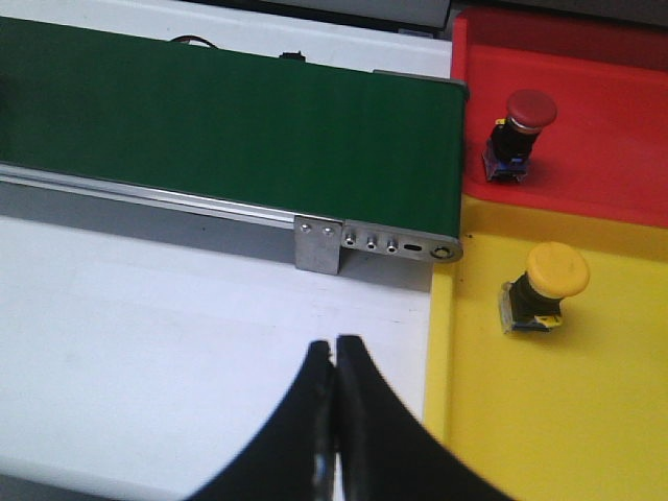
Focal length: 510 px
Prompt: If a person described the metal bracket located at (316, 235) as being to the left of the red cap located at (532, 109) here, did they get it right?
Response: yes

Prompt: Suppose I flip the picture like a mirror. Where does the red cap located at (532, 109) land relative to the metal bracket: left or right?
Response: left

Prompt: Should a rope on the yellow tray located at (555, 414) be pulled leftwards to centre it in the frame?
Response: yes

